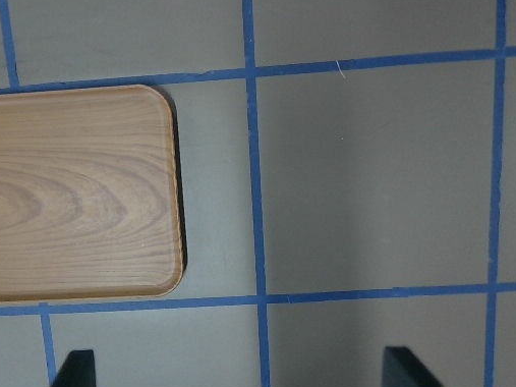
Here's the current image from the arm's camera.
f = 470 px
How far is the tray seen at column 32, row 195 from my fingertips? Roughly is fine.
390 millimeters
